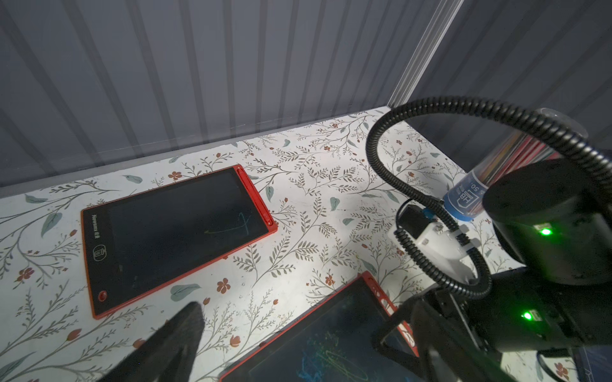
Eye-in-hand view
[INFO] lens-to-point <258, 358> distance: 234 millimetres
[INFO] farther from viewpoint point <121, 24> vs point <557, 233>: point <121, 24>
[INFO] point <354, 216> compared to point <283, 86>, nearer: point <354, 216>
[INFO] 3D dist point <492, 15> to point <283, 86>: 489 millimetres
[INFO] point <277, 80> depth (from camera): 430 millimetres
[INFO] depth at point <492, 15>: 476 millimetres
